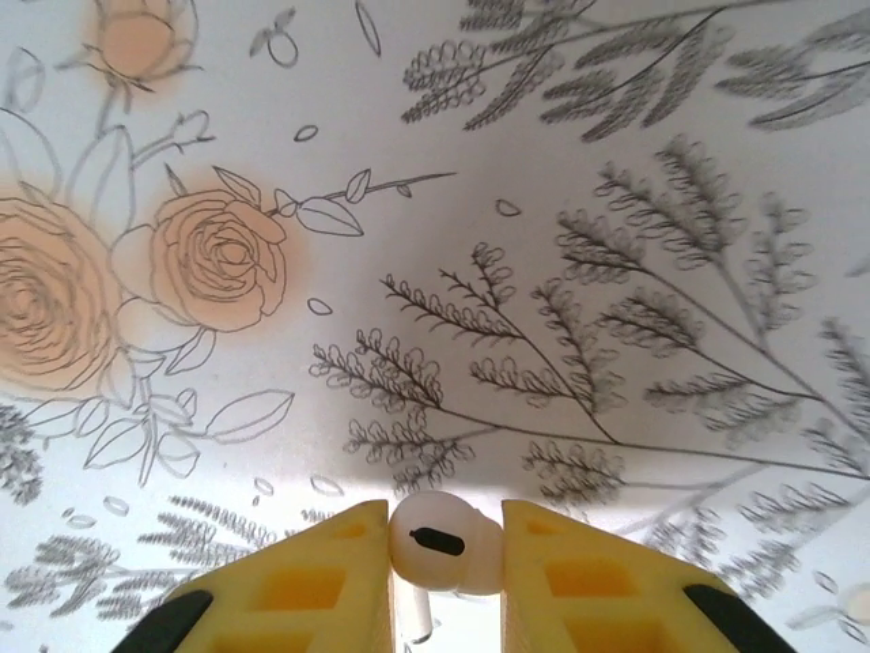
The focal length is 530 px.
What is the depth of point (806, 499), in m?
0.097
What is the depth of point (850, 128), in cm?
8.0
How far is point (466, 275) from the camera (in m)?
0.093
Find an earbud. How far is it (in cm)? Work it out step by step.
Pixel: (445, 544)
Endpoints: (445, 493), (445, 589)
Apparent span = 589 - 493 = 96 px
True span: about 1.4 cm
Distance = focal length * true span / apparent span = 530 * 1.4 / 96 = 7.7 cm
